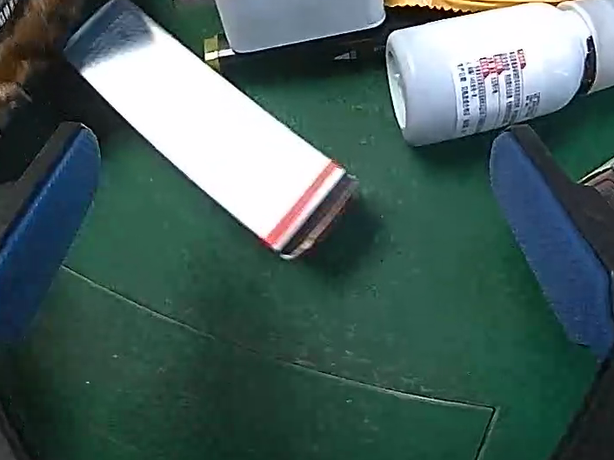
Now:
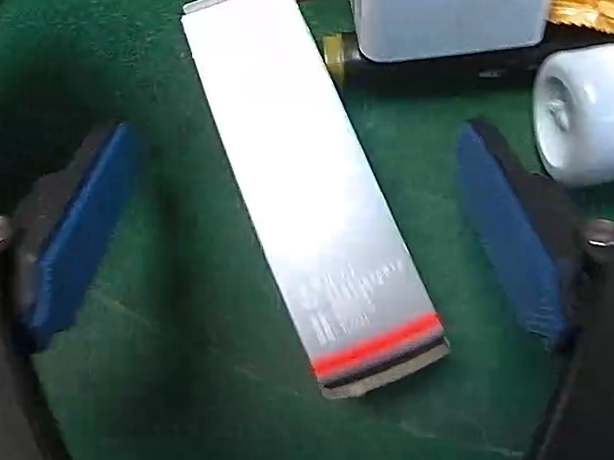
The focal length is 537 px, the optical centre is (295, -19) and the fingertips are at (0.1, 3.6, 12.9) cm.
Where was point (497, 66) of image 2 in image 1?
[349, 48]
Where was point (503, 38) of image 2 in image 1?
[342, 24]
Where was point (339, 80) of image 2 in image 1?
[221, 71]
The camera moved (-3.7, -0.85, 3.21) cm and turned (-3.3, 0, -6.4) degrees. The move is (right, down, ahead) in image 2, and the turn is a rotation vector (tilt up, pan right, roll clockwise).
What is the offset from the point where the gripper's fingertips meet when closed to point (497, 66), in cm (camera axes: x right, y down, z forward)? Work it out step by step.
In image 1: (349, 48)
Lens distortion: too large to triangulate
Depth by eye: about 12.7 cm
Right of the camera: about 5.1 cm
Down from the camera: about 2.1 cm
From the fingertips = (right, down, depth) - fingertips = (5.1, 2.1, 12.7) - (0.1, 3.6, 12.9) = (5.0, -1.5, -0.2) cm
Between the fingers? maybe
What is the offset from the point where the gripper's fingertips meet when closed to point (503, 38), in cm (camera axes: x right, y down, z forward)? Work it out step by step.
In image 1: (342, 24)
Lens distortion: significant, but it mostly cancels in the depth
Without the rotation = (342, 24) rotated by (3.3, 0, 6.4) degrees = (339, -2)
Disparity in x = 339 - 503 = -164 px
Pixels from centre = 339 - 295 = 44 px
Depth = (focal length * move right - pixels from centre * move ahead) / disparity = (537 * (-3.7) - 44 * 3.21) / (-164) = (-1986.9 - 141.24) / (-164) = -2128.14 / (-164) = 13.0 cm
Right of the camera: about 5.3 cm
Down from the camera: about 1.5 cm
From the fingertips = (right, down, depth) - fingertips = (5.3, 1.5, 13.0) - (0.1, 3.6, 12.9) = (5.2, -2.1, 0.1) cm
Between the fingers? no
